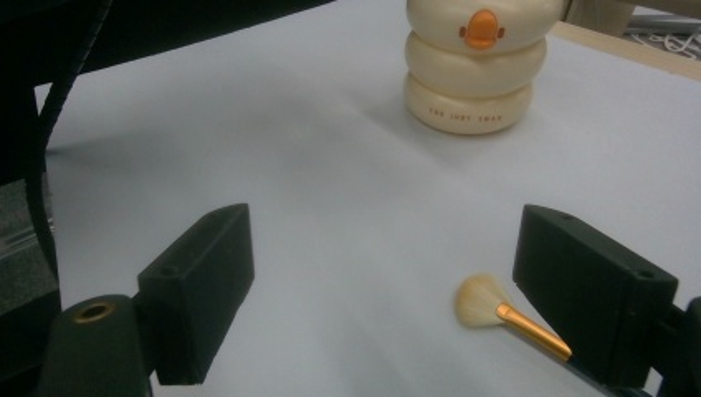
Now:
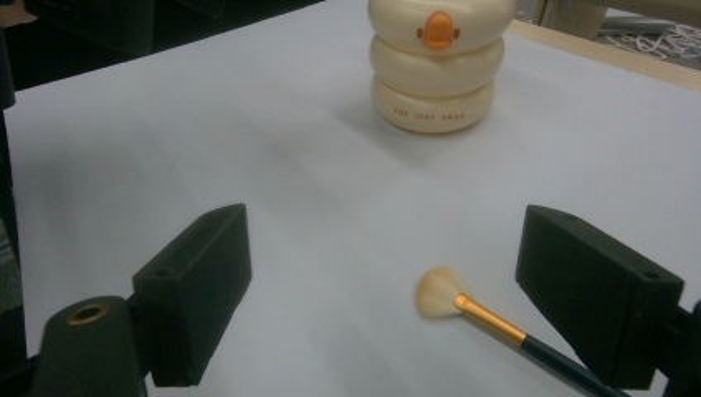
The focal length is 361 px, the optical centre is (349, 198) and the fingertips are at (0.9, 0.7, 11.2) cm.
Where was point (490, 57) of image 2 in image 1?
[531, 58]
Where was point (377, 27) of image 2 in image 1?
[416, 23]
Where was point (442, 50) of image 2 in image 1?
[483, 50]
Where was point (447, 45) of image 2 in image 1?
[490, 45]
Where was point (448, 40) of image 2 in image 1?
[492, 40]
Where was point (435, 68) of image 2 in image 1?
[475, 68]
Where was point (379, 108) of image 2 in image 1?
[413, 107]
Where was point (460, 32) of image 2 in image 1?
[505, 31]
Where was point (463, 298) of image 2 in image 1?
[506, 308]
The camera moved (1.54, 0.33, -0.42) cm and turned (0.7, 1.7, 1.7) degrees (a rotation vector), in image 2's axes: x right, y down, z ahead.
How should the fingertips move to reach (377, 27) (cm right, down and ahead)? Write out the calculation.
In image 1: (416, 23)
Lens distortion: small
Without the rotation = (416, 23) rotated by (-0.7, -1.7, -1.7) degrees = (400, 28)
Parallax in x = 400 - 377 = 23 px
Pixels from centre = 400 - 349 = 51 px
Depth = (focal length × move right - pixels from centre × move ahead) / parallax = (361 × 1.54 - 51 × (-0.42)) / 23 = (555.94 - (-21.42)) / 23 = 577.36 / 23 = 25.1 cm
Right of the camera = (x - centre x) × depth / focal length = (377 - 349) × 25.1 / 361 = 1.9 cm
Down from the camera = (y - centre y) × depth / focal length = (27 - 198) × 25.1 / 361 = -11.9 cm
Offset = (right, down, depth) - fingertips = (1.9, -11.9, 25.1) - (0.9, 0.7, 11.2) = (1.0, -12.6, 13.9) cm
Between the fingers? no
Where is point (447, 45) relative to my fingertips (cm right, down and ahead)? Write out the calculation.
In image 1: (490, 45)
Lens distortion: small
Without the rotation = (490, 45) rotated by (-0.7, -1.7, -1.7) degrees = (473, 48)
Parallax in x = 473 - 447 = 26 px
Pixels from centre = 473 - 349 = 124 px
Depth = (focal length × move right - pixels from centre × move ahead) / parallax = (361 × 1.54 - 124 × (-0.42)) / 26 = (555.94 - (-52.08)) / 26 = 608.02 / 26 = 23.4 cm
Right of the camera = (x - centre x) × depth / focal length = (447 - 349) × 23.4 / 361 = 6.4 cm
Down from the camera = (y - centre y) × depth / focal length = (45 - 198) × 23.4 / 361 = -9.9 cm
Offset = (right, down, depth) - fingertips = (6.4, -9.9, 23.4) - (0.9, 0.7, 11.2) = (5.5, -10.6, 12.2) cm
Between the fingers? no
